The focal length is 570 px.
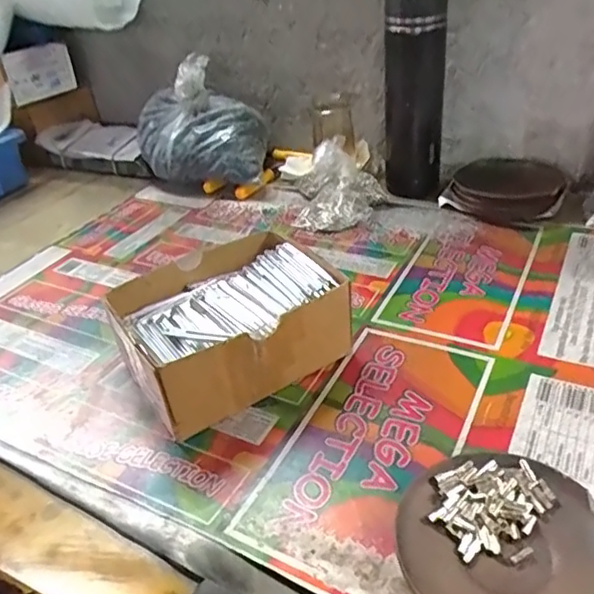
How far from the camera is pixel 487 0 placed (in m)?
0.605

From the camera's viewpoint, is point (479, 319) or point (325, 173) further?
point (325, 173)

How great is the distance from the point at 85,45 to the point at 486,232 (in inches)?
22.95

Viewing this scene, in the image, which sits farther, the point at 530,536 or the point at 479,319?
the point at 479,319

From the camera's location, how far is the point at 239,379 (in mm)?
399

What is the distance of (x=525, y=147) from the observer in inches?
26.45

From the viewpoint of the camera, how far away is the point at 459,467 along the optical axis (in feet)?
1.143

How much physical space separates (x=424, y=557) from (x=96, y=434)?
24.3cm

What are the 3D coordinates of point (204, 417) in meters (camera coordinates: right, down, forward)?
(-0.065, 0.085, 0.403)

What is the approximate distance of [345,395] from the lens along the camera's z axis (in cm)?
42.6

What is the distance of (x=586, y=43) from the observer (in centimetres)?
59.7

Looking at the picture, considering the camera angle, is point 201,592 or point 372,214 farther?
point 372,214

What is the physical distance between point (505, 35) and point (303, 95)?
25.8cm

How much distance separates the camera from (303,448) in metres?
0.390

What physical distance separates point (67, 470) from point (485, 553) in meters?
0.269

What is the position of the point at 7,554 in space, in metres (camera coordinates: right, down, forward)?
(-0.171, 0.152, 0.339)

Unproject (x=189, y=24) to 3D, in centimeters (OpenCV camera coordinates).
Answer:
(-14.2, -35.8, 75.4)

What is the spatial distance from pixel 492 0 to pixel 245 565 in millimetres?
591

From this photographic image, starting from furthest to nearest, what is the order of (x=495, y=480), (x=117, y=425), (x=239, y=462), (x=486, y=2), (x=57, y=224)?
(x=57, y=224) > (x=486, y=2) > (x=117, y=425) > (x=239, y=462) > (x=495, y=480)

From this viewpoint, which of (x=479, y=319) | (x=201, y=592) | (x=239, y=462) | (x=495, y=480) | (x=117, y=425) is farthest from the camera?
(x=479, y=319)

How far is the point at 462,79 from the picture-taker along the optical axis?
0.657 m

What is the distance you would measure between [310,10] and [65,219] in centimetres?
39.1

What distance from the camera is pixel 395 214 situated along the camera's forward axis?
2.137 ft
